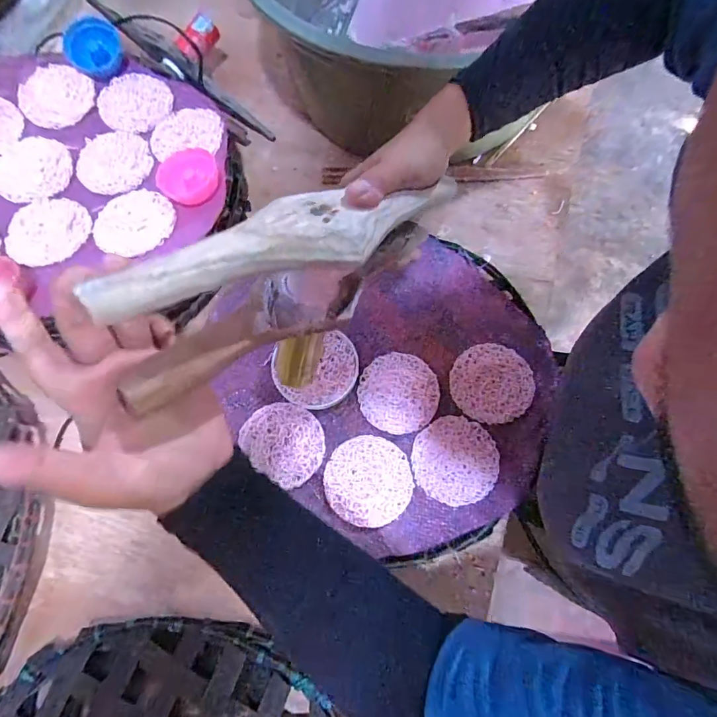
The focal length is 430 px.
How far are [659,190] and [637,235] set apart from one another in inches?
8.07

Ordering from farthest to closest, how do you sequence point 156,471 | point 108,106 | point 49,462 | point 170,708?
point 108,106 > point 170,708 > point 156,471 > point 49,462

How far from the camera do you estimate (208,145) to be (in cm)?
46.8

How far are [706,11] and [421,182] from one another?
8.09 inches

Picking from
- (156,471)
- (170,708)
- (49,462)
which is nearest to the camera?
(49,462)

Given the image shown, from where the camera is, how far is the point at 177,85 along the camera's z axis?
1.637 feet

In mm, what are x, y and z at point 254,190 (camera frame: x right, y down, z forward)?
(-128, -208, 534)

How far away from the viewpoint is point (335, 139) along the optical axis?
0.548m

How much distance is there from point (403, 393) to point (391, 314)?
0.292 ft

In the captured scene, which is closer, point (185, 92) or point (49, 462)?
point (49, 462)

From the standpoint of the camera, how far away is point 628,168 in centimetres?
142.4

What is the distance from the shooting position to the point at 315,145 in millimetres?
567

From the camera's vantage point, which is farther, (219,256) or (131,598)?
(131,598)

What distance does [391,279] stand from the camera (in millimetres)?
473

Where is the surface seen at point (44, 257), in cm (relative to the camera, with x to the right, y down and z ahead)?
(-30.1, -9.7, 41.3)

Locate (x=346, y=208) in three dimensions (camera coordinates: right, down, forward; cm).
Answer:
(-0.7, -9.4, 27.0)

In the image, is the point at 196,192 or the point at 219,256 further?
the point at 196,192

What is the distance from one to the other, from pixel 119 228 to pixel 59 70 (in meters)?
0.232

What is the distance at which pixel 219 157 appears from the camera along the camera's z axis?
0.448 metres

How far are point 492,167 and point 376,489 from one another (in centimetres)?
40.7

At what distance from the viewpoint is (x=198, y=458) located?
0.255 meters

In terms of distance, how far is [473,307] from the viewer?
462 mm

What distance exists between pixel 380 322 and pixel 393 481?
16.5 cm
